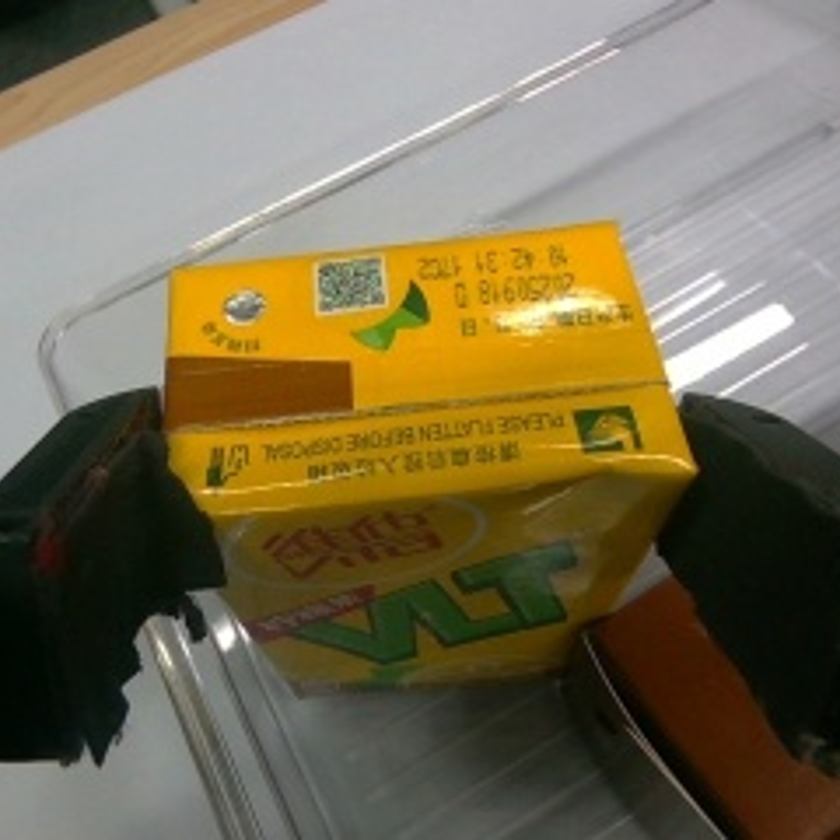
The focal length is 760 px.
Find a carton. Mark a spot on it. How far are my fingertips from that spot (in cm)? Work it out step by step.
Where the fingertips would meet: pixel (411, 471), depth ≈ 11.4 cm
Carton: pixel (432, 460), depth ≈ 9.7 cm
Ahead = object depth − fingertip depth = 9.7 − 11.4 = -1.7 cm
Right of the fingertips ≈ 0.1 cm
Down from the fingertips ≈ -0.2 cm
Straight-line distance = √(ahead² + right² + down²) = √((-1.7)² + 0.1² + (-0.2)²) = 1.7 cm
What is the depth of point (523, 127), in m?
0.276
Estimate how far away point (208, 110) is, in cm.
31.3
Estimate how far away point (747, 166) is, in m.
0.249
